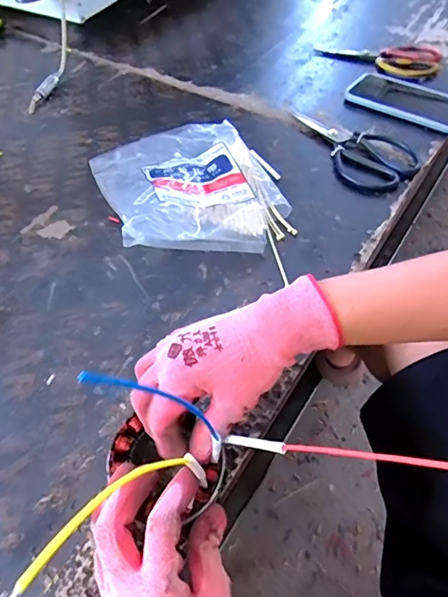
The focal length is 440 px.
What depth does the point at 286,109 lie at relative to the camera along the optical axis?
0.64m

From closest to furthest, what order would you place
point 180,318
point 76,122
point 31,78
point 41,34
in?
point 180,318
point 76,122
point 31,78
point 41,34

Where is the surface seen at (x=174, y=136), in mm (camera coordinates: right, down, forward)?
(-69, -227, 598)

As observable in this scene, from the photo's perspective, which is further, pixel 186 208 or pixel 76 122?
pixel 76 122

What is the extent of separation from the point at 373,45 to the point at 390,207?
41.4 cm

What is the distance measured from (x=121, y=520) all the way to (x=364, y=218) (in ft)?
1.29

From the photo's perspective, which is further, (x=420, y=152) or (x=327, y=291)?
(x=420, y=152)

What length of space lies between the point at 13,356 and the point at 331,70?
0.65m

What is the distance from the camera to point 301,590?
790 mm

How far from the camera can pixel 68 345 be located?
42.6 centimetres

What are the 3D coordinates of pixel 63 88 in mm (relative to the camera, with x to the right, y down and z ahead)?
(-271, -355, 701)

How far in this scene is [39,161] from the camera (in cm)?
59.3

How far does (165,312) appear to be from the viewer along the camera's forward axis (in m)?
0.45

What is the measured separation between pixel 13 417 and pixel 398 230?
0.93 meters

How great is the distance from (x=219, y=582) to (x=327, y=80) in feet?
2.22

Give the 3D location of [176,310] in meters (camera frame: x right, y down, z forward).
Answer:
(-0.050, 0.011, 0.450)

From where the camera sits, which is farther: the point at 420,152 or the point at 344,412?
the point at 344,412

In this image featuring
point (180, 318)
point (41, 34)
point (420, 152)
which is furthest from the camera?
point (41, 34)

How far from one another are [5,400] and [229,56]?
2.202ft

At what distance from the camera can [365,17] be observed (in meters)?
0.83

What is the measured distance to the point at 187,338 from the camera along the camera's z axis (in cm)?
31.2

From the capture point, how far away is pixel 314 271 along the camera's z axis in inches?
18.59

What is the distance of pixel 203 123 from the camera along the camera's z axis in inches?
24.20
